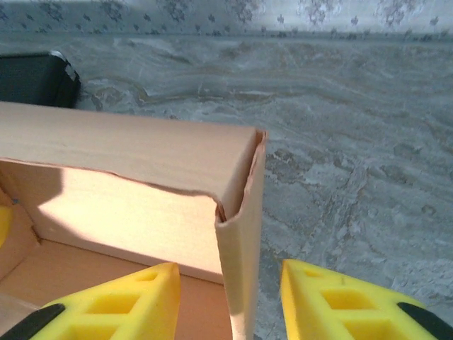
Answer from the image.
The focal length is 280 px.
Question: Would the box @ (114, 195) appear on the right or left if this photo were shown unmirrored?
Answer: Left.

Question: Suppose the image is mirrored across its vertical midline. Is the black case @ (43, 78) then left or right of centre?
Answer: Right.

